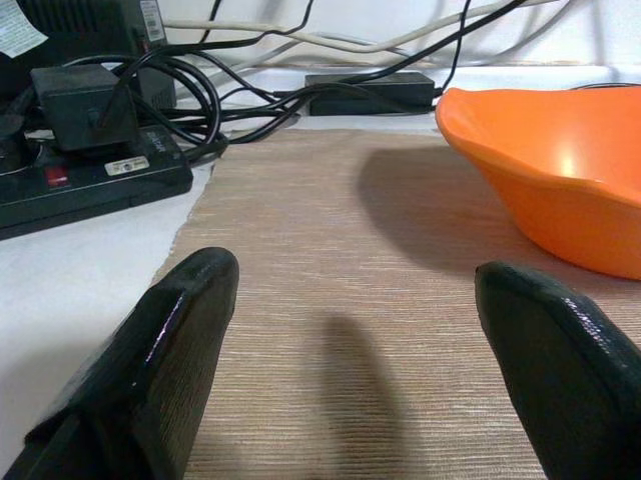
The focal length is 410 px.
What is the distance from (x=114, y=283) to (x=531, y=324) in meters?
0.18

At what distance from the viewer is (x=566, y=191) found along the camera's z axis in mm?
132

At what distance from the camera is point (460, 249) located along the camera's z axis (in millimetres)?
206

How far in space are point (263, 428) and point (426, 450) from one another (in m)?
0.05

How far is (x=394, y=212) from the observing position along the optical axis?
0.786 feet

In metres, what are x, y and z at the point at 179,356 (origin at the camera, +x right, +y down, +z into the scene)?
(-0.025, 0.019, 0.067)

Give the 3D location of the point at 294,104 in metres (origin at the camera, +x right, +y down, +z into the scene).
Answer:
(-0.028, -0.125, 0.367)

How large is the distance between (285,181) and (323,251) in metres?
0.09

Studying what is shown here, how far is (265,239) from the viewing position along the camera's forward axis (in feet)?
0.71

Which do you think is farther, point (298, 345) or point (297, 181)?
point (297, 181)

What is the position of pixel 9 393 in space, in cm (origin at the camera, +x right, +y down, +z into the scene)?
(-11.0, 5.3, 13.9)

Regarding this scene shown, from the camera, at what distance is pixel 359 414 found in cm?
12.9

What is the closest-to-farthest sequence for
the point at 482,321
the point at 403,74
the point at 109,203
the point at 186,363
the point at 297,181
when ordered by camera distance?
the point at 186,363 → the point at 482,321 → the point at 109,203 → the point at 297,181 → the point at 403,74

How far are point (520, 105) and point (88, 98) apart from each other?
0.834 ft

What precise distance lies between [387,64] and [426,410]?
1.320 ft

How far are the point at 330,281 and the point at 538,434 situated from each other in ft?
0.38

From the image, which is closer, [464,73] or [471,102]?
[471,102]

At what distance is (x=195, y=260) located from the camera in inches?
3.54

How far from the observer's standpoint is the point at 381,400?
133 millimetres

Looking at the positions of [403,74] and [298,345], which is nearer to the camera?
[298,345]

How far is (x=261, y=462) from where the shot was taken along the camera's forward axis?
0.12 meters

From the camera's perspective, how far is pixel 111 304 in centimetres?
17.5

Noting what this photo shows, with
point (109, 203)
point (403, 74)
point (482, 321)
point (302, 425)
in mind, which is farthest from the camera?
point (403, 74)
